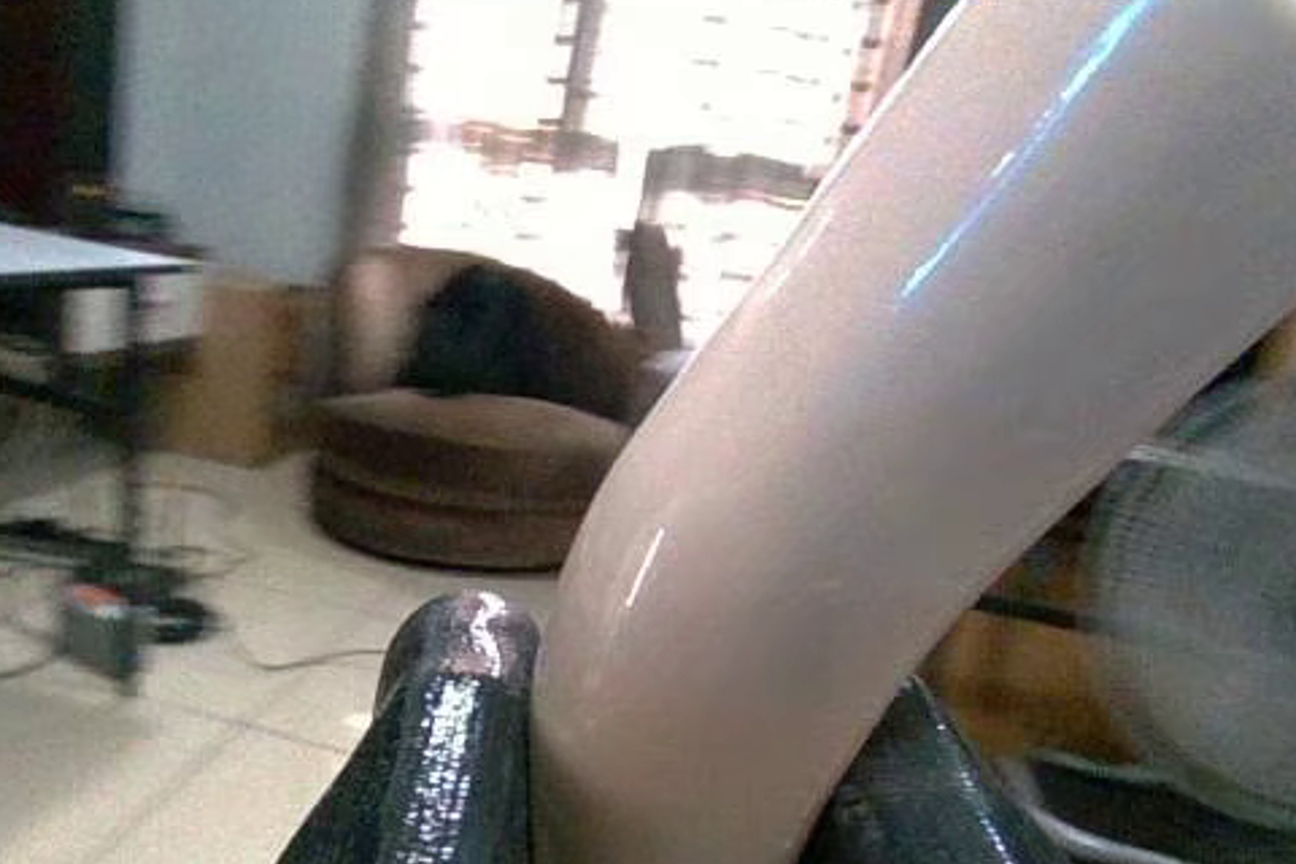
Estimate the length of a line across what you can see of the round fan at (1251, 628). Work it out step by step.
True span ≈ 37.6 cm
Edges: (1251, 384), (1251, 797)
Span in the image = 797 - 384 = 413 px
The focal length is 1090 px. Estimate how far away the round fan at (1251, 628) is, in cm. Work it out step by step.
Distance from the camera = focal length · true span / span in the image = 1090 · 37.6 / 413 = 99.2 cm
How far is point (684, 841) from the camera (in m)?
0.067
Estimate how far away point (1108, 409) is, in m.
0.060
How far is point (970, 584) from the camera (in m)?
0.062
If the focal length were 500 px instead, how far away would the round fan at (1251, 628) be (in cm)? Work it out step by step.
Distance from the camera = focal length · true span / span in the image = 500 · 37.6 / 413 = 45.5 cm
